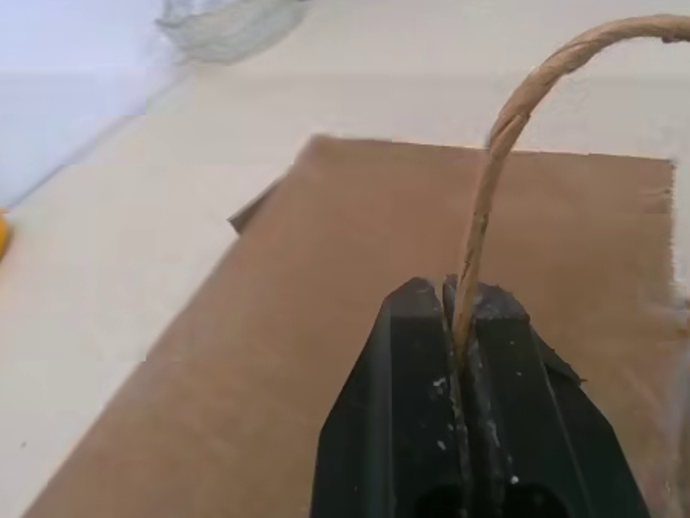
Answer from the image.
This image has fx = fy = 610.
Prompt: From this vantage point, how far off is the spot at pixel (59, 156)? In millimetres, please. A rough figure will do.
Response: 618 mm

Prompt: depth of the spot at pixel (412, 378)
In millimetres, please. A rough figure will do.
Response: 68 mm

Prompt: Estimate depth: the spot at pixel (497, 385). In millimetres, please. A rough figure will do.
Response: 66 mm

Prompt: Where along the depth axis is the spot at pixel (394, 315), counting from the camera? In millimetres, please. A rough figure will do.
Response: 78 mm

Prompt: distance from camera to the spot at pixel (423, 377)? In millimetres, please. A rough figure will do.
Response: 68 mm

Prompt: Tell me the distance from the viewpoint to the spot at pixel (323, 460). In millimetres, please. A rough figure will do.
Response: 63 mm

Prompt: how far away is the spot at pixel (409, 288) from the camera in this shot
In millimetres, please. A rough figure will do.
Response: 85 mm

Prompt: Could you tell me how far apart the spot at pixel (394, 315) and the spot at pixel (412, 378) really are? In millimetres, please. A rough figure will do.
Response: 12 mm

